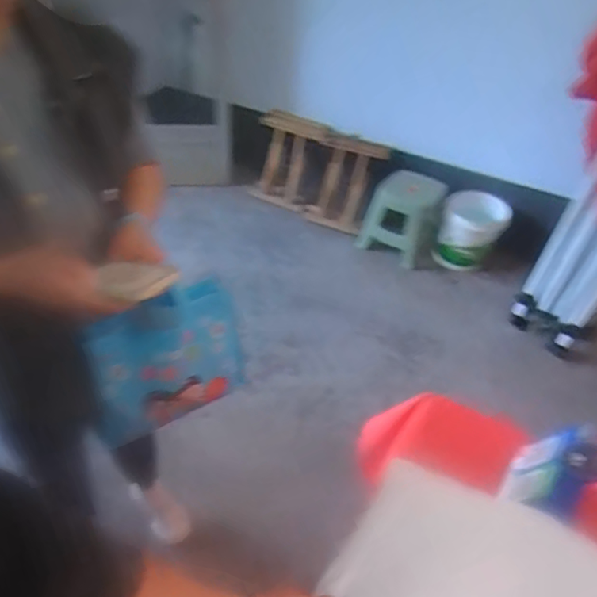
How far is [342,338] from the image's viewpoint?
2277mm

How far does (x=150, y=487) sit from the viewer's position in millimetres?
1576

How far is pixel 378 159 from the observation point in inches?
107.83

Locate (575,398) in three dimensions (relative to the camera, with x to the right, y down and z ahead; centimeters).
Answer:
(113.4, 43.8, 223.5)

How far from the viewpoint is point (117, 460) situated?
1578 mm

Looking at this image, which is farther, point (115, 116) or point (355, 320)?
point (355, 320)

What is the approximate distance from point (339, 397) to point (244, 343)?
0.46 metres

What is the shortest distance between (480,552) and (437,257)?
209.0cm

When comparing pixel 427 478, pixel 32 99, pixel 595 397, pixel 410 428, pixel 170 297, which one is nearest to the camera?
pixel 32 99

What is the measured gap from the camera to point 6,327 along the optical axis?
72.2cm

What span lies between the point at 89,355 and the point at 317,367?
1413 millimetres

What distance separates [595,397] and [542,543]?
5.689 ft

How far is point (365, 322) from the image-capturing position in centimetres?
243.4

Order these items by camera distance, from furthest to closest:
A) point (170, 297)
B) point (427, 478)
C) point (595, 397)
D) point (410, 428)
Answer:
point (595, 397), point (410, 428), point (170, 297), point (427, 478)

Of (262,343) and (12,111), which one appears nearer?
(12,111)

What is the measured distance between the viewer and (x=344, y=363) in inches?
84.80

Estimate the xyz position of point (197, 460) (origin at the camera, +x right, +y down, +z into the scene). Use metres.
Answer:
(-0.358, 0.574, 1.708)

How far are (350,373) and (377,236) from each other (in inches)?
34.98

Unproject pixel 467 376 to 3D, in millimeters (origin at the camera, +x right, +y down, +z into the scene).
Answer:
(792, 398, 2528)

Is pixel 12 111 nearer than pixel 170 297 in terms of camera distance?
Yes

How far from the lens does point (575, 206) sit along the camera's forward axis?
6.687 feet

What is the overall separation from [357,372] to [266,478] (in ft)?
1.97

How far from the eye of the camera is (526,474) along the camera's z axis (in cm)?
86.3
